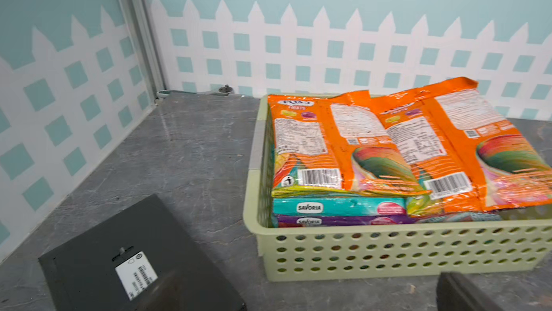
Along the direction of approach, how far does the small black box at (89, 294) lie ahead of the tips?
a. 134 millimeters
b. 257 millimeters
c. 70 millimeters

c. 70 millimeters

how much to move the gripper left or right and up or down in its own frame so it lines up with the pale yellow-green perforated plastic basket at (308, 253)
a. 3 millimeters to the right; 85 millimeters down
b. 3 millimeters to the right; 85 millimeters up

a. 3 millimeters to the right; 85 millimeters down

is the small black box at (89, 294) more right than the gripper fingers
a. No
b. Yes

a. No

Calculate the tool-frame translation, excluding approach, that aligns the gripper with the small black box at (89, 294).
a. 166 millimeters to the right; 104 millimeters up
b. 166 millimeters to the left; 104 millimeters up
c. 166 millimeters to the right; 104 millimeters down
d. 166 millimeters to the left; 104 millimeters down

d. 166 millimeters to the left; 104 millimeters down

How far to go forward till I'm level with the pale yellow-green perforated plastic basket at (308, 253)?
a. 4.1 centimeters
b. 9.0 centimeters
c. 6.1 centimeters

b. 9.0 centimeters

